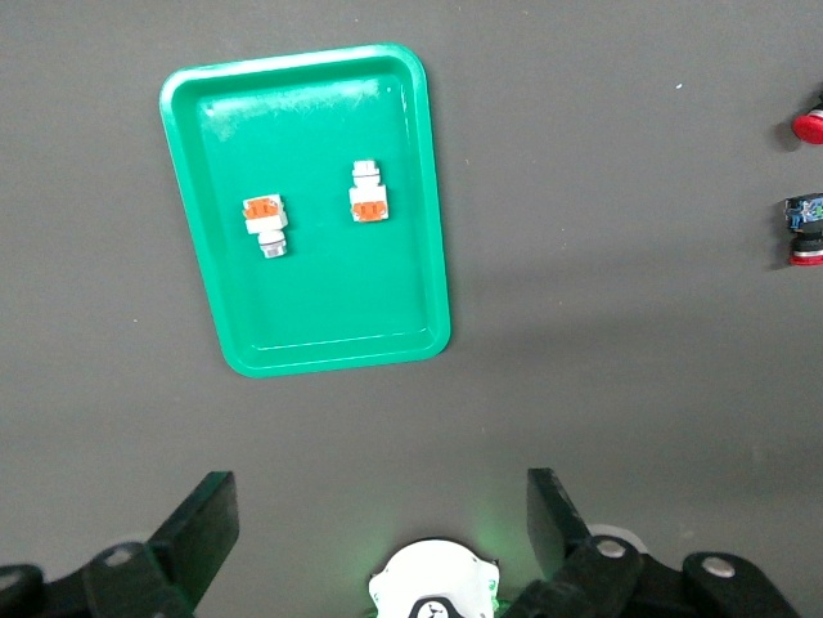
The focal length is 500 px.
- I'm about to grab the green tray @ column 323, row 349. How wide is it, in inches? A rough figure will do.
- Maybe 10 in.
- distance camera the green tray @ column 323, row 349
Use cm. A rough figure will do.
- I'd estimate 59 cm.
